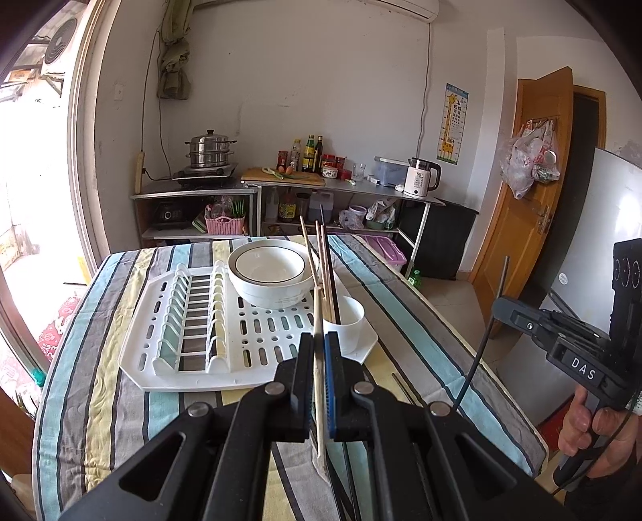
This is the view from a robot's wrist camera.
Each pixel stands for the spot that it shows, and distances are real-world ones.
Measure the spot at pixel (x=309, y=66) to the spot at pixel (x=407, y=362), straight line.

1.726 meters.

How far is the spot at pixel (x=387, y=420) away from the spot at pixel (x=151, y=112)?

1.676 meters.

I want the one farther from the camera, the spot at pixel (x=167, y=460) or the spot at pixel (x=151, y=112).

The spot at pixel (x=151, y=112).

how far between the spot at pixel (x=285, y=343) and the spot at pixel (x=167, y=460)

0.310 meters.

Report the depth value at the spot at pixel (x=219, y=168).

1.100 meters.

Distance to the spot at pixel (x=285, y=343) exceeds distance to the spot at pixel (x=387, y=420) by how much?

0.288 meters.

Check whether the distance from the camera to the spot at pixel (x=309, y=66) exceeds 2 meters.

No.

